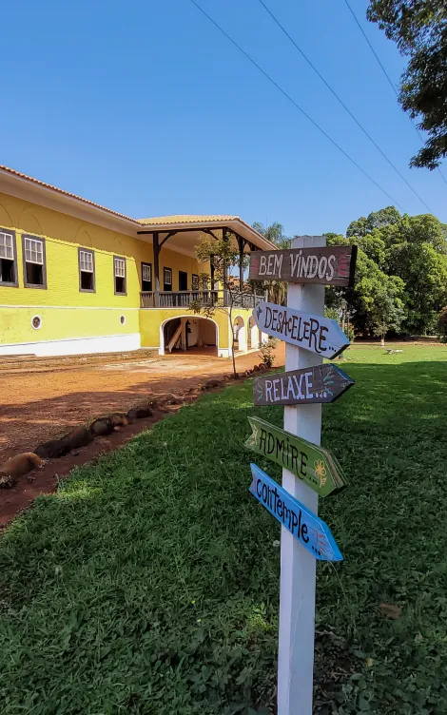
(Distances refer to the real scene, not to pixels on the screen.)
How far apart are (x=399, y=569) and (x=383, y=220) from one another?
3714 centimetres

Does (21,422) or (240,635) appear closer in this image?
(240,635)

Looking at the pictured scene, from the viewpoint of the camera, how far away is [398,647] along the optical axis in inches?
76.2

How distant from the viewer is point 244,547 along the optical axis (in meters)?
2.65

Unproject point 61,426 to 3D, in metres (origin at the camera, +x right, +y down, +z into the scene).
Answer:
(-2.15, 0.91, 5.87)

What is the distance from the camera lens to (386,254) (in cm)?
3262

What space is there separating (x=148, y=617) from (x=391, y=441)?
3207 millimetres

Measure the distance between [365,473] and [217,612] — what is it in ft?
6.40

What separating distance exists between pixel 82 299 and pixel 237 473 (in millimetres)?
13144

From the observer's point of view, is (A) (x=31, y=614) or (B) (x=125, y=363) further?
(B) (x=125, y=363)

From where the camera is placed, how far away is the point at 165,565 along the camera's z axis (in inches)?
98.9

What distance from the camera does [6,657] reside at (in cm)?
193

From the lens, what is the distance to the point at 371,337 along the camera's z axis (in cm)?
3334

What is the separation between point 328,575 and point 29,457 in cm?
283

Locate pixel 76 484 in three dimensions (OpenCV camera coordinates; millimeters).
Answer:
(-1179, 1018, 3551)

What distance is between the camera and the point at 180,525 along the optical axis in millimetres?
2893

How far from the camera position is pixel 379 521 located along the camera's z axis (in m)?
2.90

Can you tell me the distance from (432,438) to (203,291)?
10.6m

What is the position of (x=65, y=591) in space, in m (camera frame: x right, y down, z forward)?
(-0.83, 1.23, 2.33)

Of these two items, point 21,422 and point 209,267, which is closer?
point 21,422

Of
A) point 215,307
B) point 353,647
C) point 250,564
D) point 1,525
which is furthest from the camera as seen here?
point 215,307

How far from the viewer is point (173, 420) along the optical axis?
5.52 m

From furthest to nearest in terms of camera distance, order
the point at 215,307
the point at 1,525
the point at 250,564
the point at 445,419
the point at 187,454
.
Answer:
the point at 215,307
the point at 445,419
the point at 187,454
the point at 1,525
the point at 250,564
